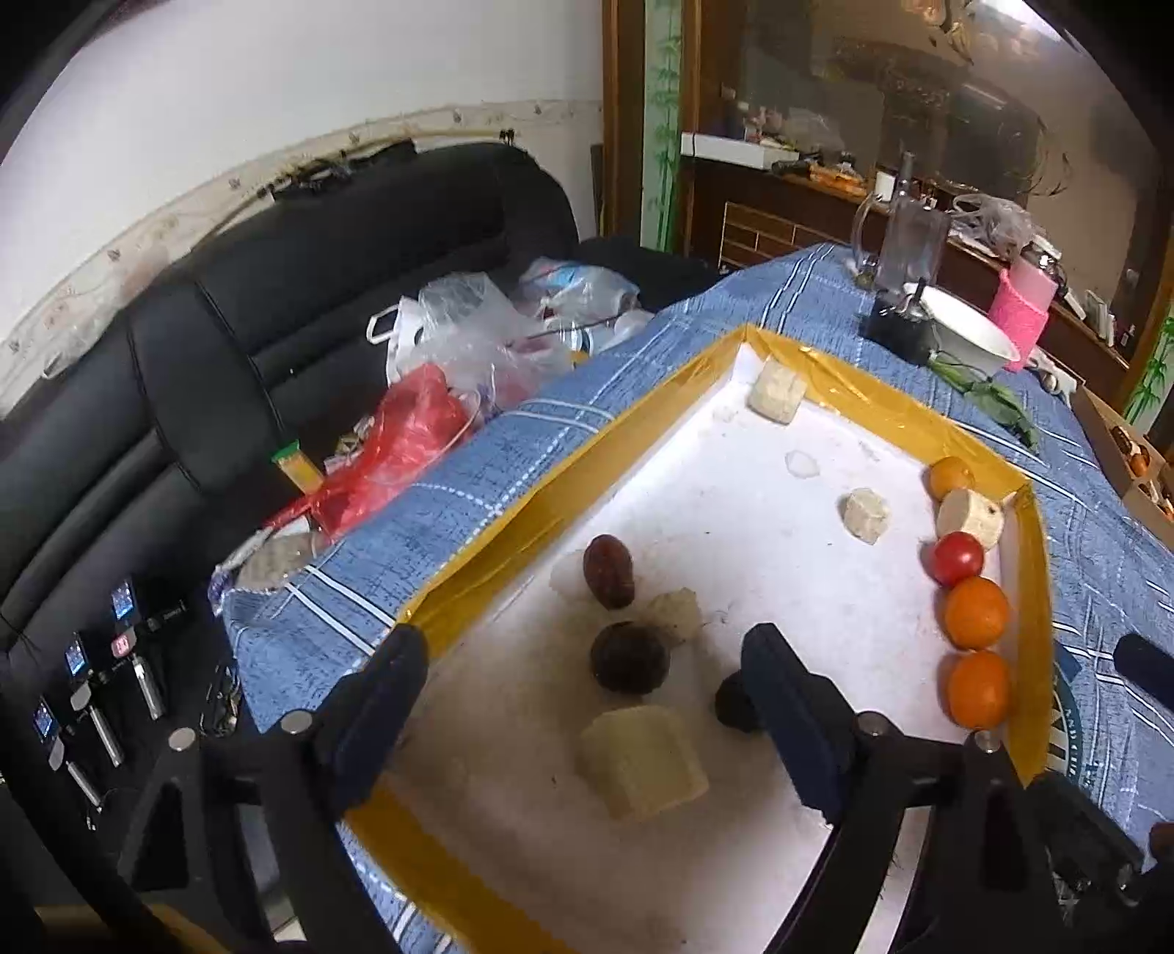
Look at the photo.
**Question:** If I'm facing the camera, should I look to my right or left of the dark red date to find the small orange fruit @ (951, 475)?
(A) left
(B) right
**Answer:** (A)

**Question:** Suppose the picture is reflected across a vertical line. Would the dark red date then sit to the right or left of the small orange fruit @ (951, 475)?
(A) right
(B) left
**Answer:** (A)

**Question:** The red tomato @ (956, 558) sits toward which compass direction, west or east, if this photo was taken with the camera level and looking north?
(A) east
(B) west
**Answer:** (A)

